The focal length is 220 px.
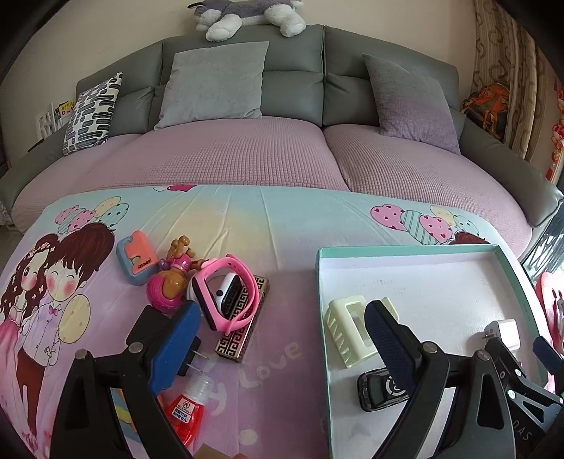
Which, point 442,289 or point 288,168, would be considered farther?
point 288,168

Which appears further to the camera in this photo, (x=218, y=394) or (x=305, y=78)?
(x=305, y=78)

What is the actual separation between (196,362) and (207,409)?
0.136 feet

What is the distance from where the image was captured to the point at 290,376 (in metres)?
0.145

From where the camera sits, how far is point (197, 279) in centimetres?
15.4

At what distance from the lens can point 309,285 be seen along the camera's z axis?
0.205m

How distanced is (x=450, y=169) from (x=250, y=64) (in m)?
0.763

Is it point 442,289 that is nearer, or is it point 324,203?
point 442,289

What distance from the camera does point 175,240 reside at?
0.217 m

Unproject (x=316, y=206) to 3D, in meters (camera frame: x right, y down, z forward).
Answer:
(0.049, -0.051, 0.293)

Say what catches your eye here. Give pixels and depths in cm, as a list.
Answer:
- pink ball toy (166, 288): 15.7 cm
- patterned box (244, 331): 15.9 cm
- teal-rimmed tray (405, 251): 20.1 cm
- red bottle (187, 413): 10.6 cm
- black toy car (375, 390): 11.2 cm
- cream hair clip (347, 330): 13.9 cm

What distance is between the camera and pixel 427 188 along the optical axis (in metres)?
0.384

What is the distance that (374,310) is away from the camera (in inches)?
3.81

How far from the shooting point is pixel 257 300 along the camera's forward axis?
16.5 centimetres

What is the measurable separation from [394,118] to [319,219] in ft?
2.008

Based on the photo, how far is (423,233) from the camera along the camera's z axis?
0.849 ft

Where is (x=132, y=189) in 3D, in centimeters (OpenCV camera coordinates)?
(-28.0, -10.1, 33.0)

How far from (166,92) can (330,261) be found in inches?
33.66
